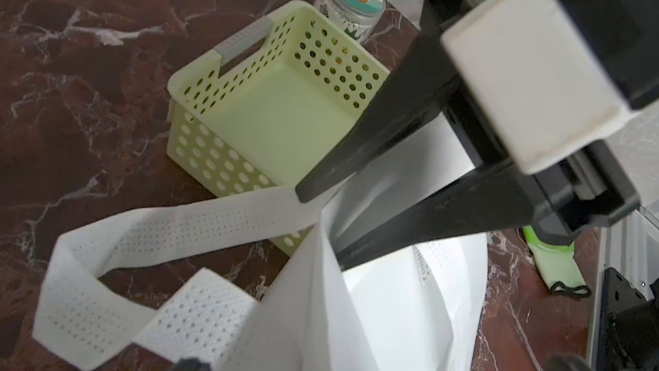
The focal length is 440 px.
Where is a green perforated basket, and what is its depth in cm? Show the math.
Position in the image: (260, 113)
Endpoints: (191, 174), (336, 25)
Apparent span = √((336 - 191)² + (174 - 25)²) = 208 px
Actual span ≈ 22.0 cm
Distance from the camera = focal length · actual span / apparent span = 440 · 22.0 / 208 = 46.5 cm
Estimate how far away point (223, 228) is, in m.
0.203
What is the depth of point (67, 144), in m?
0.358
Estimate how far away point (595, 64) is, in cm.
8.2
